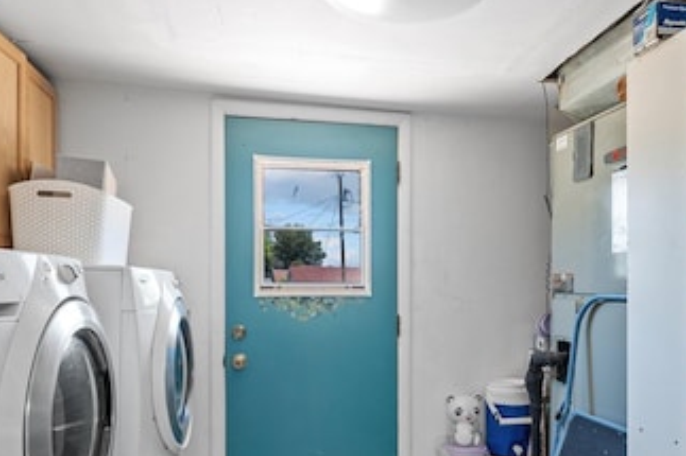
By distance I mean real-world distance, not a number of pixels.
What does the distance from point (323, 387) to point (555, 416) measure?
1.06m

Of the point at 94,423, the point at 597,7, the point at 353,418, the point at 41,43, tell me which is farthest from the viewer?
the point at 353,418

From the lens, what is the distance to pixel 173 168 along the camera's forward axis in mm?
2599

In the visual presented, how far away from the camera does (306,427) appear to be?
2535 millimetres

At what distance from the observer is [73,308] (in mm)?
1332

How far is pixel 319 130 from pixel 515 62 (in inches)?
37.8

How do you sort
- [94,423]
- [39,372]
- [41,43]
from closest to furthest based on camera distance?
[39,372] → [94,423] → [41,43]

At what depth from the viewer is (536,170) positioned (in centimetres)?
289

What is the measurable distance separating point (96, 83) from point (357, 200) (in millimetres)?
1268

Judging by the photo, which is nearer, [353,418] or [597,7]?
[597,7]

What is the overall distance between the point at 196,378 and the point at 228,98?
1299 mm

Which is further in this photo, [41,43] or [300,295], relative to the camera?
[300,295]

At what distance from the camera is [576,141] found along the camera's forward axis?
2.16m

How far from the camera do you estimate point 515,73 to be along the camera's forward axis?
2.31 metres

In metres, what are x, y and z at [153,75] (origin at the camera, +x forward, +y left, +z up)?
(2.46, 0.79, 0.62)

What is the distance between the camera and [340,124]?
108 inches

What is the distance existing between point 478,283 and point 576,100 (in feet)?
3.35

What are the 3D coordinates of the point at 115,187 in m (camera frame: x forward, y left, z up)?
(2.31, 0.91, 0.15)

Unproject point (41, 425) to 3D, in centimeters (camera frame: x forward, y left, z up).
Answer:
(111, 61, -41)

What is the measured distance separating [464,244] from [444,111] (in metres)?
0.68

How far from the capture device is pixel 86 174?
2110mm

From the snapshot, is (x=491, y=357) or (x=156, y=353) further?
(x=491, y=357)

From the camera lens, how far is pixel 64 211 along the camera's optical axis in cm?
197
